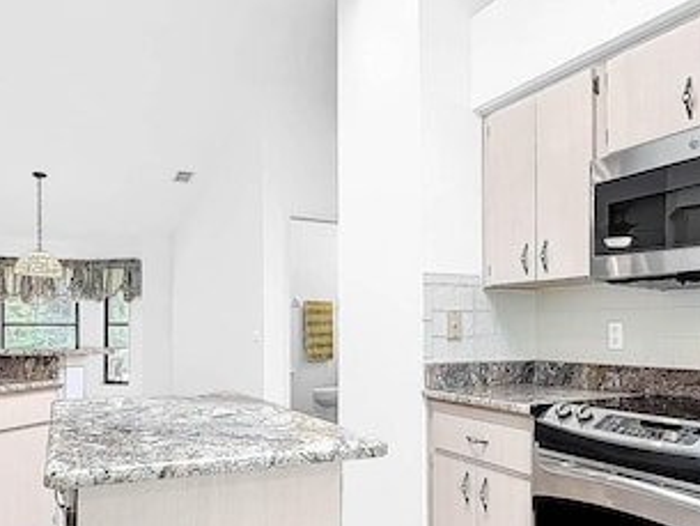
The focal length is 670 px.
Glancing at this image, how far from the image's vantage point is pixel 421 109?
2.81 metres

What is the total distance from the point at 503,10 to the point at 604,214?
3.31 feet

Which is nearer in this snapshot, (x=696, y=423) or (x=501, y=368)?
(x=696, y=423)

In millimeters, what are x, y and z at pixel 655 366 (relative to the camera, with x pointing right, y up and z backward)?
(1139, -393, -2454)

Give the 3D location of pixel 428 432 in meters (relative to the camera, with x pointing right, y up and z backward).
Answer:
(0.32, -0.69, -2.65)

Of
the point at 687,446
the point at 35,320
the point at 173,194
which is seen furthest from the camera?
the point at 35,320

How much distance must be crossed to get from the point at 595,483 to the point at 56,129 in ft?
17.6

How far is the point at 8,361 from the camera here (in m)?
3.50

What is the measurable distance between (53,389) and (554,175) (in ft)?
8.39

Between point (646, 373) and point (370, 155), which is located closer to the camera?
point (646, 373)

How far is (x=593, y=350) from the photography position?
272 centimetres

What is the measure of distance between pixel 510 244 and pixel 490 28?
888mm

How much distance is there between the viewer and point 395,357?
2.84 m

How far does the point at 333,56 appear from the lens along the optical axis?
186 inches

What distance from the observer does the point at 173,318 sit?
8003mm

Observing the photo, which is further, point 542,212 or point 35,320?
point 35,320

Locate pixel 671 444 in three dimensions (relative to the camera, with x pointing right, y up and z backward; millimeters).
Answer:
(784, -447, -1586)

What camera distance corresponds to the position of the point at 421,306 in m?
2.70

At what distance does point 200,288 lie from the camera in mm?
6768

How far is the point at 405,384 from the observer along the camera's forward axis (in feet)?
9.09

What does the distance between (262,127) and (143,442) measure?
12.9 ft

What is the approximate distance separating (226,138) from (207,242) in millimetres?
1149

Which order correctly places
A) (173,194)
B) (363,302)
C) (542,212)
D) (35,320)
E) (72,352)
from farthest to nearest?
(35,320), (173,194), (72,352), (363,302), (542,212)
